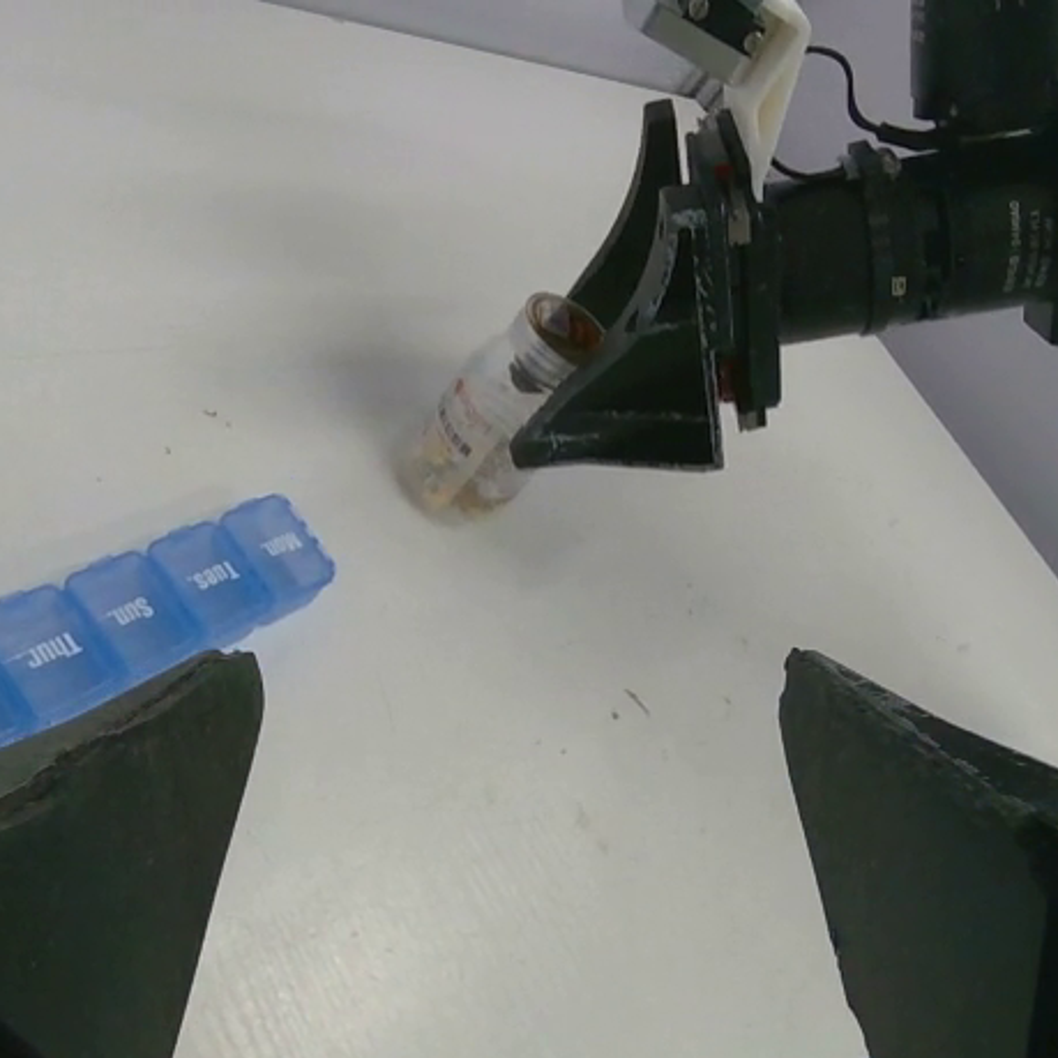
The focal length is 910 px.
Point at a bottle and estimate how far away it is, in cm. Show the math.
Pixel: (457, 471)
Edge pixels: (438, 512), (571, 302)
Apparent span = √((571 - 438)² + (512 - 302)²) = 249 px
True span ≈ 10.8 cm
Distance from the camera = focal length · true span / apparent span = 910 · 10.8 / 249 = 39.5 cm
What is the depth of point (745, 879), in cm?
38.0
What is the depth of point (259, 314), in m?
0.40
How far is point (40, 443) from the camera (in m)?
0.32
